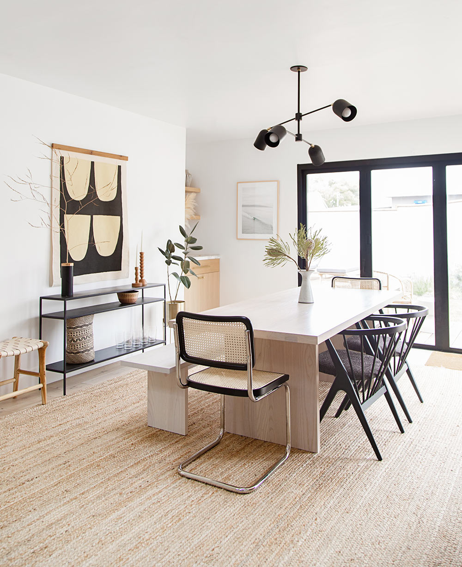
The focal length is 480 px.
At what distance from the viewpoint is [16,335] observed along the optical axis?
12.2 ft

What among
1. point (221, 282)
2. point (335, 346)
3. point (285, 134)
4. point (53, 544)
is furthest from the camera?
point (221, 282)

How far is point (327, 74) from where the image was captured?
11.5 ft

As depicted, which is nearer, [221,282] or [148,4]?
[148,4]

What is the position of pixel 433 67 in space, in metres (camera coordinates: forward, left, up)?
(3.44, -1.45, 1.55)

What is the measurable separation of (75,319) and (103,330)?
2.19 ft

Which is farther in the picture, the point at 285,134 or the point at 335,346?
the point at 335,346

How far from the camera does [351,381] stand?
106 inches

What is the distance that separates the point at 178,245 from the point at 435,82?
9.10 ft

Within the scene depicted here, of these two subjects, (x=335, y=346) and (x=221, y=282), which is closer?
(x=335, y=346)

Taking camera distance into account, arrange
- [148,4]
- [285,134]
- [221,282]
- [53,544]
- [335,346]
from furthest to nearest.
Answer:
[221,282], [335,346], [285,134], [148,4], [53,544]

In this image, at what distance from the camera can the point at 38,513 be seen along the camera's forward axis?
2113 mm

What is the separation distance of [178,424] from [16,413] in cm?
122

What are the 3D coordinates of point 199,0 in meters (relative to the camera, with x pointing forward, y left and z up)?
(2.42, 0.16, 1.43)

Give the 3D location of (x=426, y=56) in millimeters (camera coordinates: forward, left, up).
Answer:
(3207, -1308, 1524)

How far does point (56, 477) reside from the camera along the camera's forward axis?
243cm

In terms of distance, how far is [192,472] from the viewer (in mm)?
2461

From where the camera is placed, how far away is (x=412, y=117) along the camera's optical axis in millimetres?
4848

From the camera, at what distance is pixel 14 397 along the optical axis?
3668mm

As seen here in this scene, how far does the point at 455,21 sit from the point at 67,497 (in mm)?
3219

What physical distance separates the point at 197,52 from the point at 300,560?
290 centimetres

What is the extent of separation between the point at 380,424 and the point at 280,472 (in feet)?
3.11

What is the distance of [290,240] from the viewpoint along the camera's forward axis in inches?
227
